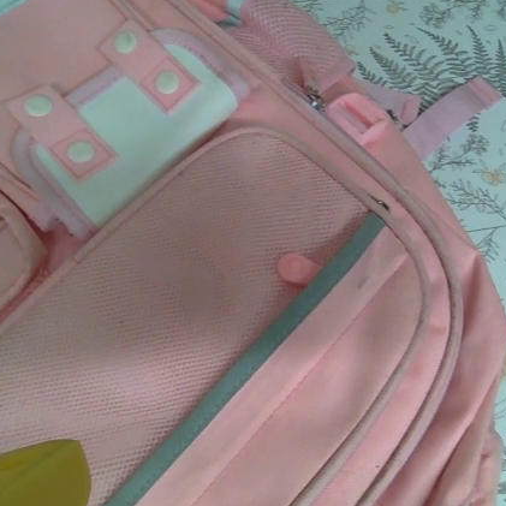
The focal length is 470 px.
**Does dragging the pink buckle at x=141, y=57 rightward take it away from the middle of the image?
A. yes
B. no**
B

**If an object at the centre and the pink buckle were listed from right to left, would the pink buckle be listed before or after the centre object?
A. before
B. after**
B

